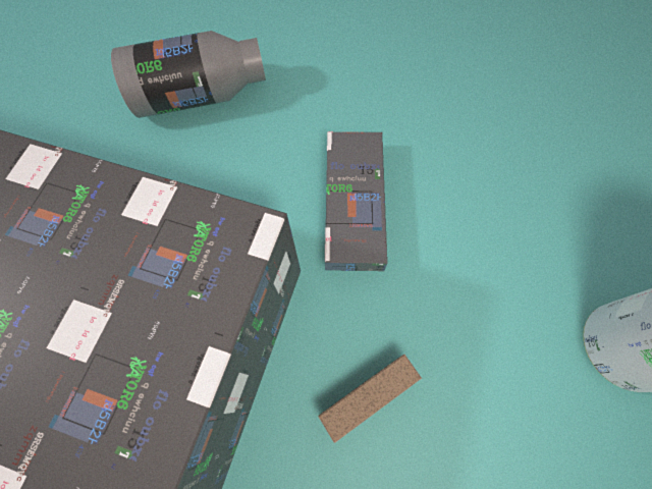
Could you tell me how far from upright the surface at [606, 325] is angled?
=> 0 degrees.
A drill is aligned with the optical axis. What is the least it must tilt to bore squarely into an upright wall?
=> 69 degrees.
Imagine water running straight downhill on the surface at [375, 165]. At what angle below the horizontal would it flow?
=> 0 degrees.
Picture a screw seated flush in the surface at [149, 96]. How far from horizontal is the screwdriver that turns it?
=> 18 degrees.
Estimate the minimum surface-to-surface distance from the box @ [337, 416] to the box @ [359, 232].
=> 5.6 centimetres.
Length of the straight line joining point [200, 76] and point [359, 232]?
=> 15.7 centimetres.
